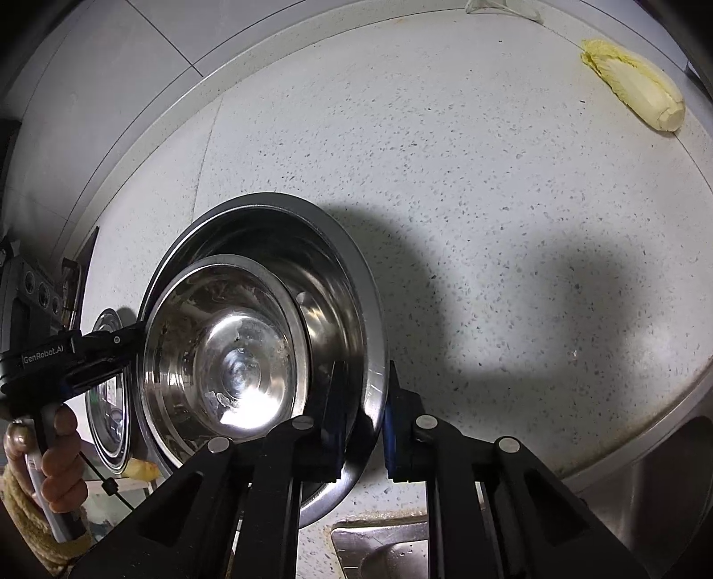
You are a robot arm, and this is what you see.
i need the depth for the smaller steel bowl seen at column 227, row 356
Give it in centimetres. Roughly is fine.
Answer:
16cm
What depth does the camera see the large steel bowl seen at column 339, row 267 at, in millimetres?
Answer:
115mm
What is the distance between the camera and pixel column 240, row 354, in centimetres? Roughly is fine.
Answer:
15cm
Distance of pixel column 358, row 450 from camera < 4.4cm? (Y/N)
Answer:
N
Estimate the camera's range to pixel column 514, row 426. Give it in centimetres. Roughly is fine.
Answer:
11cm
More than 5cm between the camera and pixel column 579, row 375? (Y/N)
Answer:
Y
